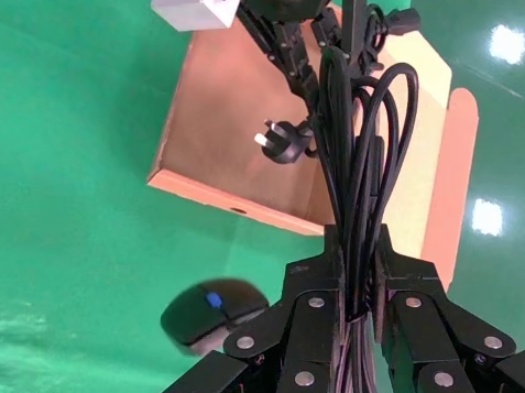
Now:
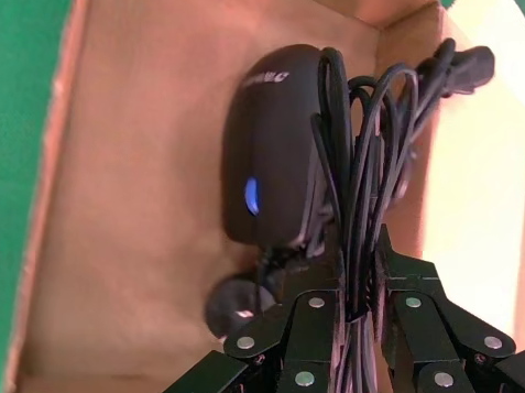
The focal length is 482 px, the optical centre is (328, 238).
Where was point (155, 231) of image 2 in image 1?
[213, 124]
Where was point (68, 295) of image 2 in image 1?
[170, 142]
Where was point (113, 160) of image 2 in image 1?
[198, 86]
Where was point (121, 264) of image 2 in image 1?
[195, 135]
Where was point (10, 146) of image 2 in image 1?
[155, 71]
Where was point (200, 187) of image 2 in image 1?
[237, 108]
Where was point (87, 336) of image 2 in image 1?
[175, 164]
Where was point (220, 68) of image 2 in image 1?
[255, 53]
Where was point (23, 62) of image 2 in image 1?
[166, 36]
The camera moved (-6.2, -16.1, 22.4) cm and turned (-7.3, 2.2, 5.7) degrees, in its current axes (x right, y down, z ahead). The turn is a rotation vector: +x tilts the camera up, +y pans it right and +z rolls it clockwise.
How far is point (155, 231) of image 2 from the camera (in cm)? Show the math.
In image 1: (213, 124)
Lens distortion: small
Without the rotation = (213, 124) rotated by (7.3, -2.2, -5.7) degrees = (174, 69)
Shift in y = 69 - 231 = -162 px
Pixels from centre = 69 - 238 = -169 px
Depth = (focal length × move down - pixels from centre × move ahead) / shift = (482 × (-16.1) - (-169) × 22.4) / (-162) = (-7760.2 - (-3785.6)) / (-162) = -3974.6 / (-162) = 24.5 cm
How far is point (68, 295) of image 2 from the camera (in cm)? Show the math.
In image 1: (170, 142)
Lens distortion: small
Without the rotation = (170, 142) rotated by (7.3, -2.2, -5.7) degrees = (131, 93)
Shift in y = 93 - 295 = -202 px
Pixels from centre = 93 - 238 = -145 px
Depth = (focal length × move down - pixels from centre × move ahead) / shift = (482 × (-16.1) - (-145) × 22.4) / (-202) = (-7760.2 - (-3248)) / (-202) = -4512.2 / (-202) = 22.3 cm
